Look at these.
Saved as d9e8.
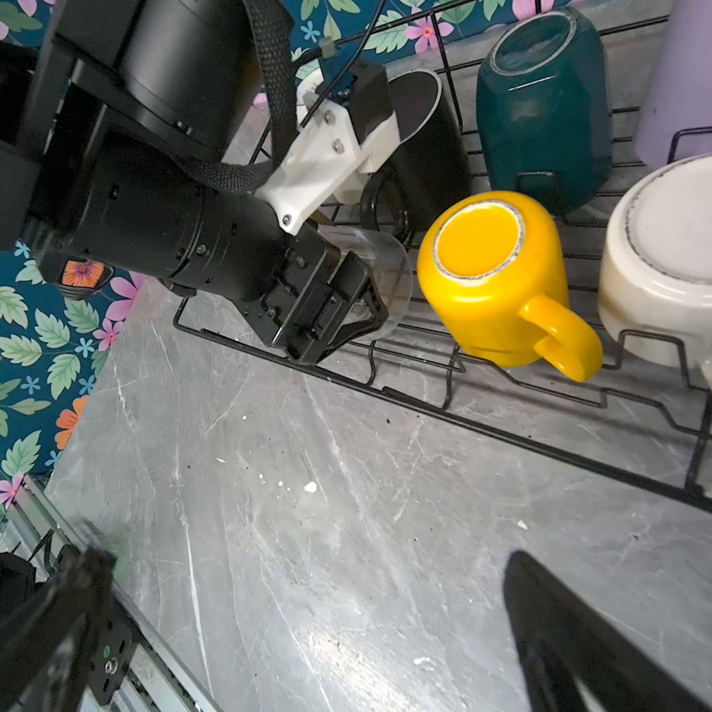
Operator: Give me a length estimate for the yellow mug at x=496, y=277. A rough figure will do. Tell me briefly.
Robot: The estimate for the length of the yellow mug at x=496, y=277 is 4 inches.
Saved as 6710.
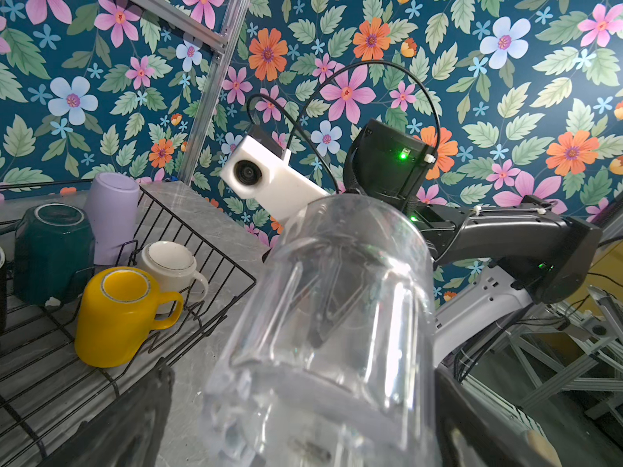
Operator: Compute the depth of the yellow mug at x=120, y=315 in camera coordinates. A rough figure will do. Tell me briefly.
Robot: Relative to the camera, the yellow mug at x=120, y=315 sits at a depth of 12 inches.
